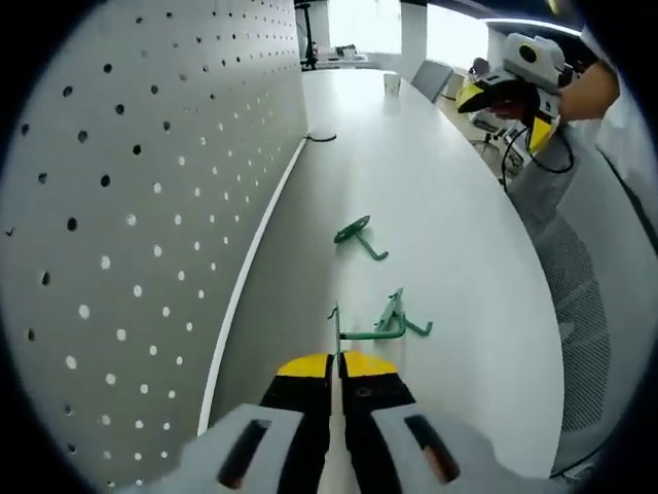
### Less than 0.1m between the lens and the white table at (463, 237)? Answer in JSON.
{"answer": false}

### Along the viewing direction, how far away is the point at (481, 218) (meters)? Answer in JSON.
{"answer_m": 0.233}

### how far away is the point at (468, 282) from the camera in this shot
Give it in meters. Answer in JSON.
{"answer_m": 0.183}

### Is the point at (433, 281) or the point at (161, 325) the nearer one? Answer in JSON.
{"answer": "point at (161, 325)"}

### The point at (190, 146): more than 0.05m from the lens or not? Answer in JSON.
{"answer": true}

